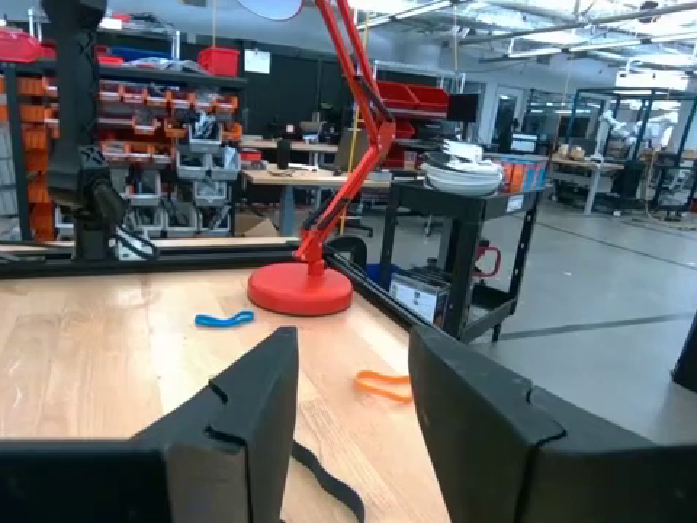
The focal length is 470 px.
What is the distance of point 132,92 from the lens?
2009 mm

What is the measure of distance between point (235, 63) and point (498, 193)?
1315mm

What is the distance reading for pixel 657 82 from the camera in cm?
594.4

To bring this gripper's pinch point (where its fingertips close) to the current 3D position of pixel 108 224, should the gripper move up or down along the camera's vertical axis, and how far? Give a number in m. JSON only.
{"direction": "up", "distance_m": 0.072}

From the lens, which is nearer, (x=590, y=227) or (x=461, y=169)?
(x=461, y=169)

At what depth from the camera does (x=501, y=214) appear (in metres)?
2.087

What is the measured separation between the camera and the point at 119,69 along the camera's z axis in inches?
76.08

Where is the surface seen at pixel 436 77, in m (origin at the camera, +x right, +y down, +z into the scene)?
(1.005, -2.142, 5.598)

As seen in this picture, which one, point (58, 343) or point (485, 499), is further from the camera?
point (58, 343)

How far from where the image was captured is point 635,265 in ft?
14.538

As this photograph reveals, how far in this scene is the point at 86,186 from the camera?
0.605 meters

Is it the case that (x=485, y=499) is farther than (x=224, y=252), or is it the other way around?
(x=224, y=252)

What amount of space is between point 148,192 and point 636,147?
5776 millimetres

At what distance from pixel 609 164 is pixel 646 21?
163.0 centimetres

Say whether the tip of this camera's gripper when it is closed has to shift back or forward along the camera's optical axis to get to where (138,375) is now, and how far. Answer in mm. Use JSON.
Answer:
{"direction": "forward", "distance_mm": 316}

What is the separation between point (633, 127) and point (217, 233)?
18.621 feet

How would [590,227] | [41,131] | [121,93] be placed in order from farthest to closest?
[590,227]
[41,131]
[121,93]

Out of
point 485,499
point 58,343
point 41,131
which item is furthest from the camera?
point 41,131

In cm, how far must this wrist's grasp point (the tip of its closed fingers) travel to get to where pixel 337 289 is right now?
52.4

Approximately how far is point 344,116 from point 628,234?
11.255ft

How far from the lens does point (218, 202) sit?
2.213 metres

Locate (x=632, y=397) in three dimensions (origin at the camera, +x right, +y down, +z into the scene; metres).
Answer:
(1.239, 0.598, 2.171)

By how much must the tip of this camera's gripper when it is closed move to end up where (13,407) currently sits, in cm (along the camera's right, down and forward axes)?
(-27.4, 10.0, 24.8)

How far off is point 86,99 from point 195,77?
161.1 cm

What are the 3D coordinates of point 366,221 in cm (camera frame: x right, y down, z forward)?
(13.4, -32.2, 384.7)

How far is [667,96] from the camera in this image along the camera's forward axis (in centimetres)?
579.7

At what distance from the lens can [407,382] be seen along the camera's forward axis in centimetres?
47.2
